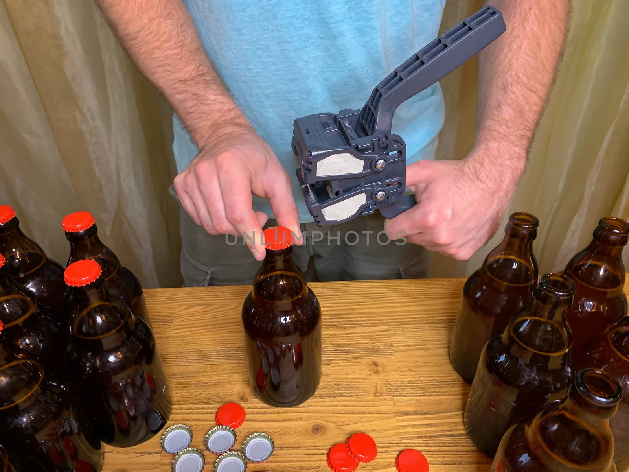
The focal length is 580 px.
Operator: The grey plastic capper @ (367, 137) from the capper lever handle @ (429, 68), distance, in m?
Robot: It's about 0.094 meters.
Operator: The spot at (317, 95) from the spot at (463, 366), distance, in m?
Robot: It's about 0.410 meters.
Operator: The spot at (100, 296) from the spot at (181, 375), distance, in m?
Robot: It's about 0.174 meters.
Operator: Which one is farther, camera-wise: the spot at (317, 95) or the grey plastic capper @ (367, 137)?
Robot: The spot at (317, 95) is more distant.
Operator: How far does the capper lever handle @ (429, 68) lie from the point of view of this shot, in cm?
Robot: It's about 58.9 centimeters away.
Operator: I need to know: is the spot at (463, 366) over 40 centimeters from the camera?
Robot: Yes
